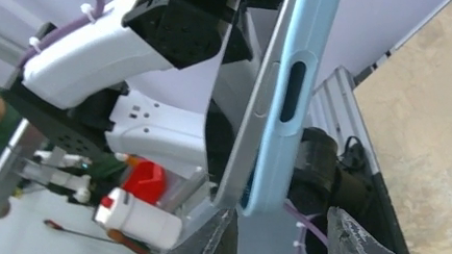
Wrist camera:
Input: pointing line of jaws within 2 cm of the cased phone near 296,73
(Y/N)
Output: N
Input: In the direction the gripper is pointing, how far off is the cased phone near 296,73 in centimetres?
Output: The cased phone near 296,73: 2.1 cm.
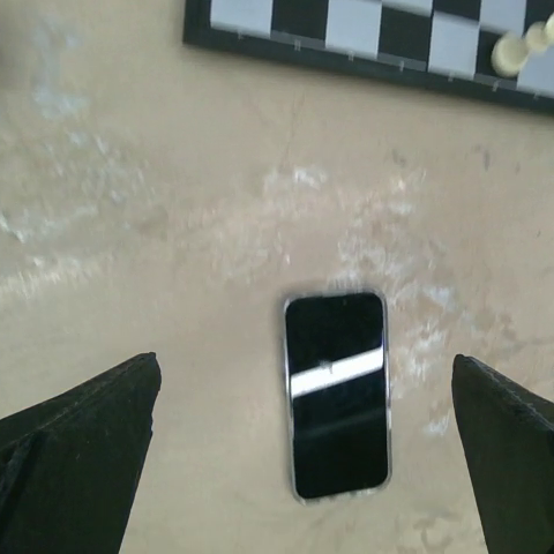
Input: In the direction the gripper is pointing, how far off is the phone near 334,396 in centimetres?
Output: The phone near 334,396: 8.9 cm.
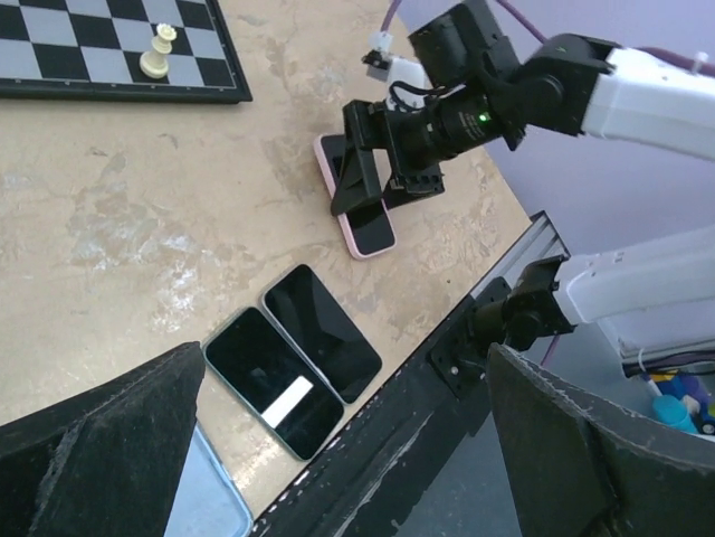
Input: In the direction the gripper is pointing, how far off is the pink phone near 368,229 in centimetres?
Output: The pink phone near 368,229: 33.6 cm.
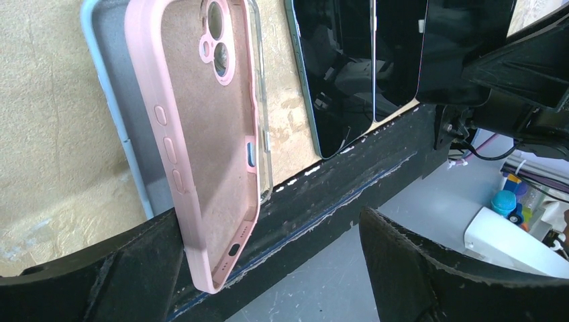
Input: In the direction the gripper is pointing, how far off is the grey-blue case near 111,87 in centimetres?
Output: The grey-blue case near 111,87: 3.8 cm.
